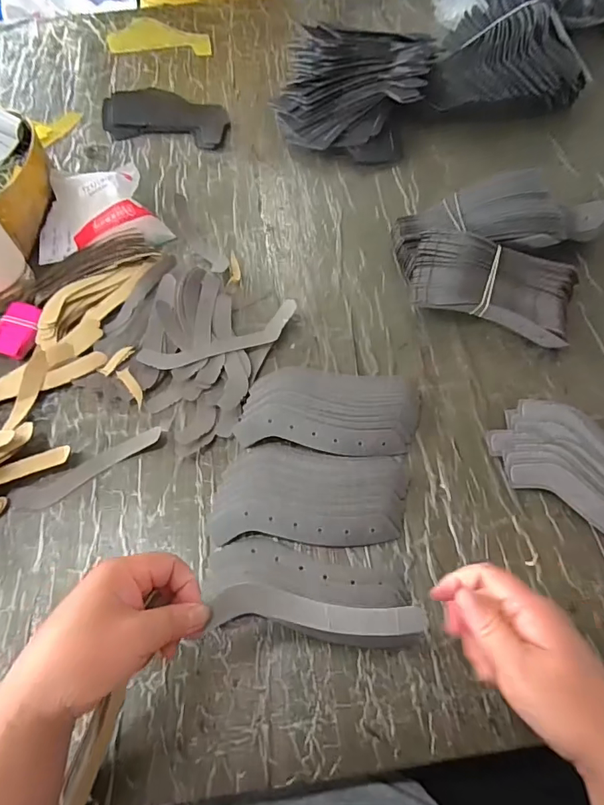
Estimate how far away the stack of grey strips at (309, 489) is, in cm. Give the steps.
Opposite edges: (213, 499), (405, 500)
True span ≈ 17.8 cm
Span in the image = √((405 − 213)² + (500 − 499)²) = 192 px
Focal length ≈ 460 px
Distance = focal length × true span / span in the image = 460 × 17.8 / 192 = 42.6 cm
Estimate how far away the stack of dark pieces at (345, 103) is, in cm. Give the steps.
Opposite edges: (394, 33), (355, 163)
True span ≈ 21.3 cm
Span in the image = √((394 − 355)² + (163 − 33)²) = 136 px
Distance = focal length × true span / span in the image = 460 × 21.3 / 136 = 72.0 cm
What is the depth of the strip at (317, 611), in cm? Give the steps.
Opposite edges: (208, 604), (425, 617)
True span ≈ 14.8 cm
Span in the image = √((425 − 208)² + (617 − 604)²) = 217 px
Distance = focal length × true span / span in the image = 460 × 14.8 / 217 = 31.4 cm
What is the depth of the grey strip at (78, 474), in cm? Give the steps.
Opposite edges: (12, 505), (160, 438)
True span ≈ 16.0 cm
Span in the image = √((160 − 12)² + (505 − 438)²) = 162 px
Distance = focal length × true span / span in the image = 460 × 16.0 / 162 = 45.4 cm
